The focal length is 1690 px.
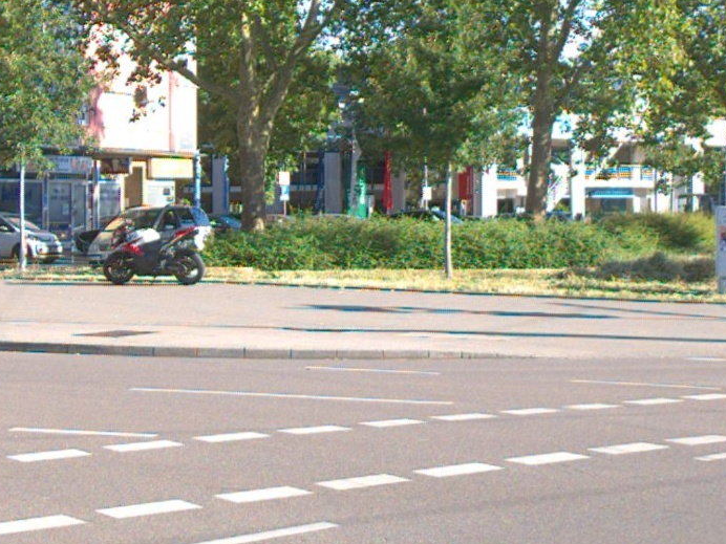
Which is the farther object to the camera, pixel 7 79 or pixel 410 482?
pixel 7 79

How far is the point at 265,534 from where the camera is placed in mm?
7922

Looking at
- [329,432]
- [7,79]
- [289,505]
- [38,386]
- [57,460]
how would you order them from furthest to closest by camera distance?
1. [7,79]
2. [38,386]
3. [329,432]
4. [57,460]
5. [289,505]

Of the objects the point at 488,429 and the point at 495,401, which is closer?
the point at 488,429

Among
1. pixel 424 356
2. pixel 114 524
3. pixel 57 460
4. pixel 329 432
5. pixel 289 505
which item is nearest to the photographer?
pixel 114 524

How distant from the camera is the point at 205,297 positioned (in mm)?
26554

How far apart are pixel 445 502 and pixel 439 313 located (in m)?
15.4

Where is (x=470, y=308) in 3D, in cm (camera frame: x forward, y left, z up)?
(2459, -154, -50)

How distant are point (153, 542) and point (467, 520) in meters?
1.53

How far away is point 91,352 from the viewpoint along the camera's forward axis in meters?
18.2

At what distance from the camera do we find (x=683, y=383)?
14489 millimetres

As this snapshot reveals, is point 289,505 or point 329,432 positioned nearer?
point 289,505

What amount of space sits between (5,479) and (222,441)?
5.77 feet

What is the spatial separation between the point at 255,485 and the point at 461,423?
2.80 meters

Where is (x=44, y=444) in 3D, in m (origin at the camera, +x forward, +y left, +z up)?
(10.64, 2.01, -1.04)

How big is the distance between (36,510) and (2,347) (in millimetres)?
10855

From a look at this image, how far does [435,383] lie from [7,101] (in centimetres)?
2092

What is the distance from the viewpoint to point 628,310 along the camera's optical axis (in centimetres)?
2448

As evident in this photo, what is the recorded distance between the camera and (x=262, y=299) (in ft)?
85.8

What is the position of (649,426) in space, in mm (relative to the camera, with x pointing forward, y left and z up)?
(11464, -1904, -978)

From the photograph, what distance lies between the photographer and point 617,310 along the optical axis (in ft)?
80.3

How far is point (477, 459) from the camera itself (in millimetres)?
10031

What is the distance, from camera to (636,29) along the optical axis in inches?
1582
